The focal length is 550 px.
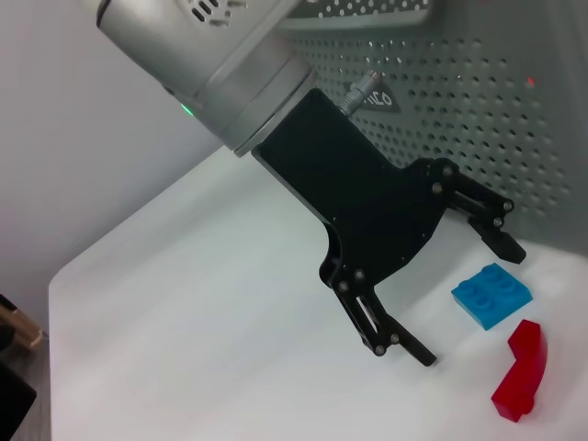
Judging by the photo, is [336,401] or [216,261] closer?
[336,401]

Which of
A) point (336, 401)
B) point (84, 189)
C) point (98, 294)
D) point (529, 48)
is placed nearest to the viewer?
point (529, 48)

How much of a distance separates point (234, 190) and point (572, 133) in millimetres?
413

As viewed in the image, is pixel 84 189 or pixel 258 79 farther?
pixel 84 189

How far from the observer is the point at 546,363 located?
275 millimetres

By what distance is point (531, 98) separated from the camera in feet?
0.808

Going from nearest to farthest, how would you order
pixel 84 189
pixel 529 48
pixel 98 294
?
1. pixel 529 48
2. pixel 98 294
3. pixel 84 189

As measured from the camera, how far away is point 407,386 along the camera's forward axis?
30.6 cm

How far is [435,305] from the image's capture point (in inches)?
13.28

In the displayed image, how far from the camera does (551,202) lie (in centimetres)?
28.8

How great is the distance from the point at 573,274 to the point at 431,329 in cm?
8.2

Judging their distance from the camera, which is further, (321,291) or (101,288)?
(101,288)

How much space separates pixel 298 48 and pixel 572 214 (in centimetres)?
21.4

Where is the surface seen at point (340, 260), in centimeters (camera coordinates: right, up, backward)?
(1.9, -1.8, -26.5)

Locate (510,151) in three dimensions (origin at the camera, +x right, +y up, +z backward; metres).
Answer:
(0.106, 0.036, -0.282)

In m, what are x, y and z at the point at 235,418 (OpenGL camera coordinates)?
(-0.041, -0.124, -0.356)

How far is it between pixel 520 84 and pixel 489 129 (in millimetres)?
39

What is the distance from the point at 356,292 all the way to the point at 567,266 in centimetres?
12.7

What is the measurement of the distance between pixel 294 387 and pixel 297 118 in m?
0.181

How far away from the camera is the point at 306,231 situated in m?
0.471

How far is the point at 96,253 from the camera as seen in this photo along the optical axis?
0.686 meters

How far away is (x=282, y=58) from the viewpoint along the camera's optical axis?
0.237m

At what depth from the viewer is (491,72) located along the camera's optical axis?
25.2cm
